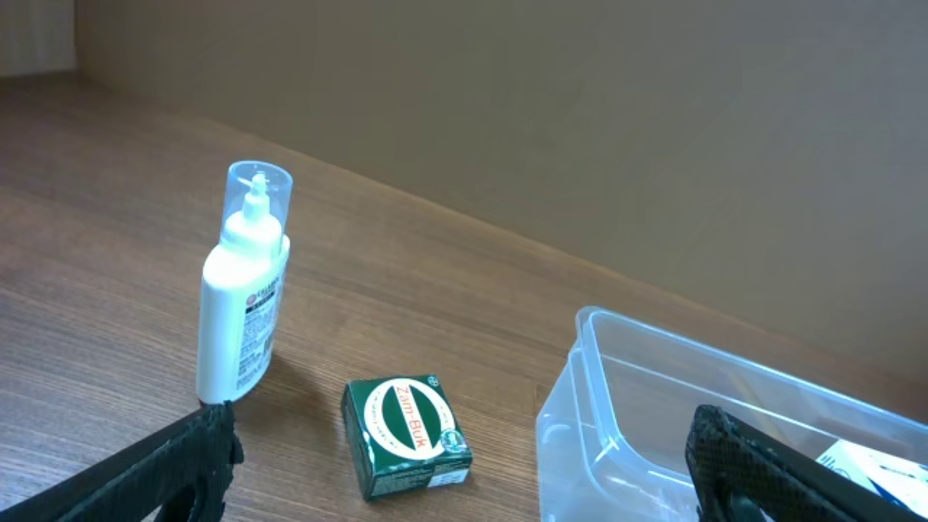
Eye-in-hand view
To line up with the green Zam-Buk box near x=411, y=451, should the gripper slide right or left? left
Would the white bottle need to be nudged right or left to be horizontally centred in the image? right
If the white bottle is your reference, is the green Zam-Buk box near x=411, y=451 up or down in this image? down
